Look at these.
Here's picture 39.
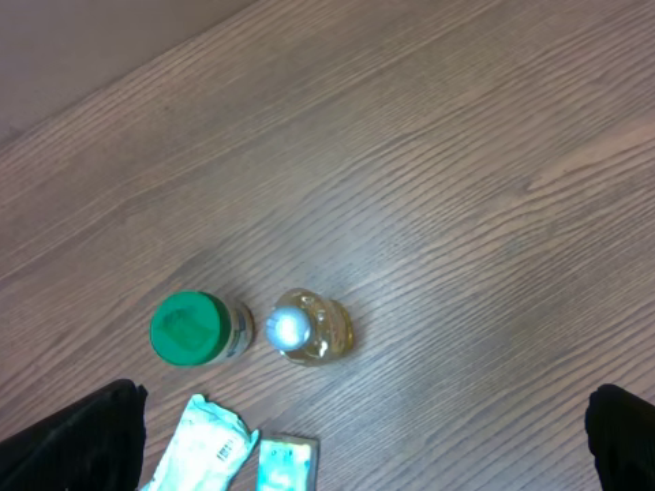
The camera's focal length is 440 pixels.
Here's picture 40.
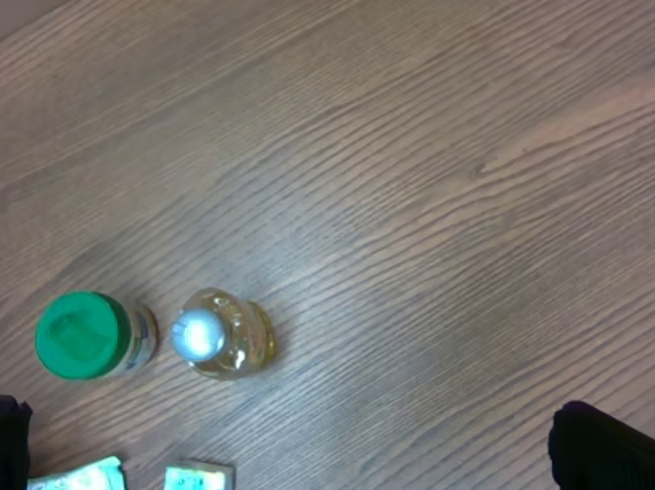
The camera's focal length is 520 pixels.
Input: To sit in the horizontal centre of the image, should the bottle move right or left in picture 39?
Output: right
